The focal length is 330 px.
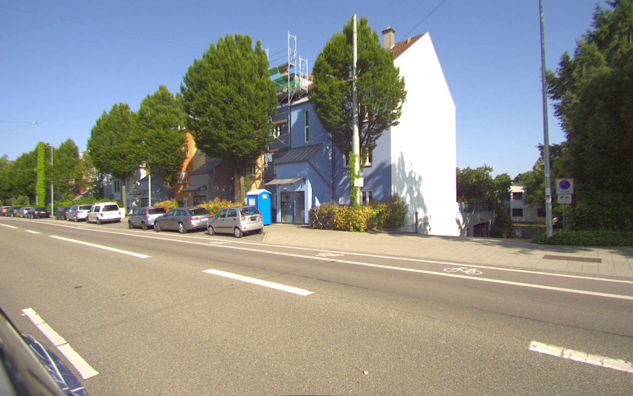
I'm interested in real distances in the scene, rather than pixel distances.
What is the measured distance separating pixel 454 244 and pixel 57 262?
12.3 meters

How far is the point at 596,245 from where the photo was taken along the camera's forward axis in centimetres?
1054

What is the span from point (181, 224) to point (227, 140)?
19.9ft

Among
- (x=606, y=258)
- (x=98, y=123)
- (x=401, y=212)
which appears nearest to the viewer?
(x=606, y=258)

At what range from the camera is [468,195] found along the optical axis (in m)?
35.3

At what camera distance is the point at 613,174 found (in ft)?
38.8

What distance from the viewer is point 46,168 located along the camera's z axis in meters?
55.3

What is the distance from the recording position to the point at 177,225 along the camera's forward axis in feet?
63.6

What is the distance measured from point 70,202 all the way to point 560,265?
58.7 m

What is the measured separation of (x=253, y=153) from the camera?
24.1 meters

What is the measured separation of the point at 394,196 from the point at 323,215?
448cm

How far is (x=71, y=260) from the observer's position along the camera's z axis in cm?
891

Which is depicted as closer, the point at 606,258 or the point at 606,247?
the point at 606,258

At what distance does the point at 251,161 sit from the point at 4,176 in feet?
223

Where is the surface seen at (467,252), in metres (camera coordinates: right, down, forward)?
(4.89, 1.69, 10.35)

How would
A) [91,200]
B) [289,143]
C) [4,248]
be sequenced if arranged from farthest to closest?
[91,200], [289,143], [4,248]

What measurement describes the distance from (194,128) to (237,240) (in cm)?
1078

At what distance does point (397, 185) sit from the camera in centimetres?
1976

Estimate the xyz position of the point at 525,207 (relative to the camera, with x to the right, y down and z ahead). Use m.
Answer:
(39.87, 1.91, 61.35)

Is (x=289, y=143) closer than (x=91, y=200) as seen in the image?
Yes

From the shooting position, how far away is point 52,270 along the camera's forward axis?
7.63 m

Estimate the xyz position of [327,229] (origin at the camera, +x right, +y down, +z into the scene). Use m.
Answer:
(0.81, 1.66, 17.07)

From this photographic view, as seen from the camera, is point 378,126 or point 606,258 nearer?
point 606,258
